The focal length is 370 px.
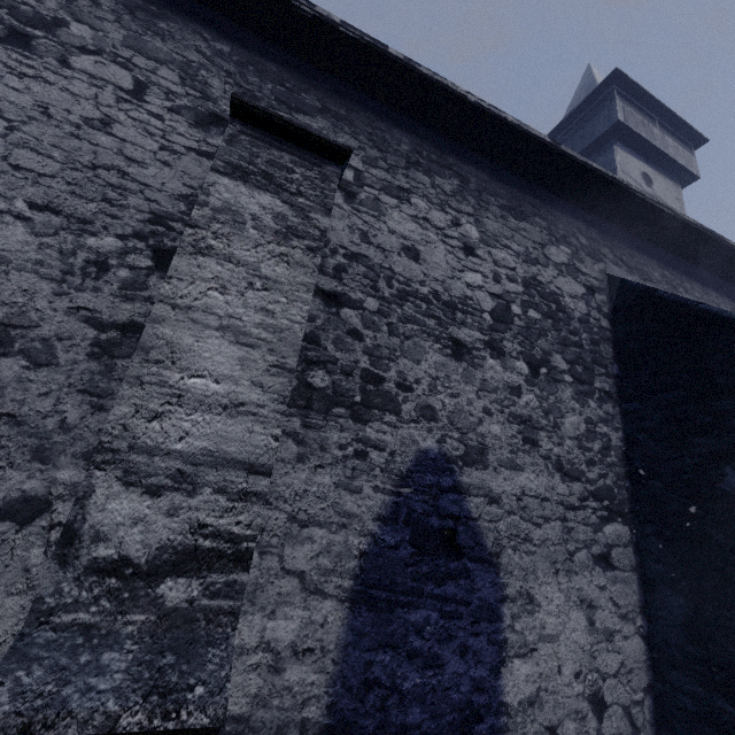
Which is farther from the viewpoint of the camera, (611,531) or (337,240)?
(611,531)

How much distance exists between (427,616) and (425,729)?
24.8 inches

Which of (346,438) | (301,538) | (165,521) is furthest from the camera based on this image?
(346,438)

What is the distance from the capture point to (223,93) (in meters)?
3.15

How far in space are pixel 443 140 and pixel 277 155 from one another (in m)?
2.85

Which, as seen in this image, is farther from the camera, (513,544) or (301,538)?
(513,544)

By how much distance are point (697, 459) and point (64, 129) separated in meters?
5.67

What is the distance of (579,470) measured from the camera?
11.5 feet

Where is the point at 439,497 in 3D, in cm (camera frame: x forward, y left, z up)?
(287, -56, -102)

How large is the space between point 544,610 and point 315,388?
2554 mm

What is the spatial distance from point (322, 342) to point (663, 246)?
546 cm

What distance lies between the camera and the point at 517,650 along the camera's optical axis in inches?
109

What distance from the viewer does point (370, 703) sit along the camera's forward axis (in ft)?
7.53

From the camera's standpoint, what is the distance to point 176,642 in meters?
1.17

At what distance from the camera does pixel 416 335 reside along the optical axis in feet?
10.6

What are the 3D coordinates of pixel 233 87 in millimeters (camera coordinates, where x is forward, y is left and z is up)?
(3213, 1170, 2445)

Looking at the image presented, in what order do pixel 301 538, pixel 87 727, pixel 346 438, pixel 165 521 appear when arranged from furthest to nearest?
pixel 346 438 → pixel 301 538 → pixel 165 521 → pixel 87 727

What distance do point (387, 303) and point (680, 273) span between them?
16.1ft

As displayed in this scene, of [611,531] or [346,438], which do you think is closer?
[346,438]

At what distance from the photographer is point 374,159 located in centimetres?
363

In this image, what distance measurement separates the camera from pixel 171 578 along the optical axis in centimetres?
124

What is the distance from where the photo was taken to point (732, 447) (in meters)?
3.07

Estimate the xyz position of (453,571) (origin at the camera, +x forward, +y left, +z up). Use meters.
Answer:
(2.74, -0.64, -1.52)
